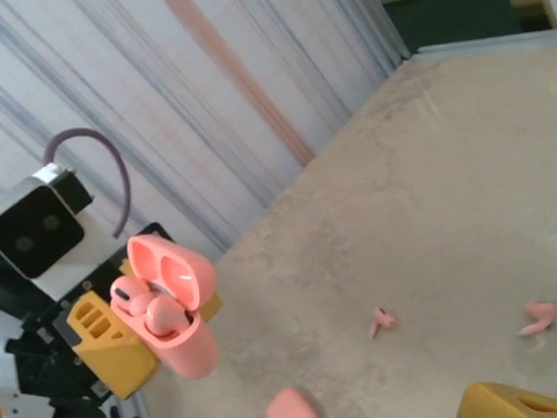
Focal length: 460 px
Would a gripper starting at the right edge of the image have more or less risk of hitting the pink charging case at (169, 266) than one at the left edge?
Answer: less
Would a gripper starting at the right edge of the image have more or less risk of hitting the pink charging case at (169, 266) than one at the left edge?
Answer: less
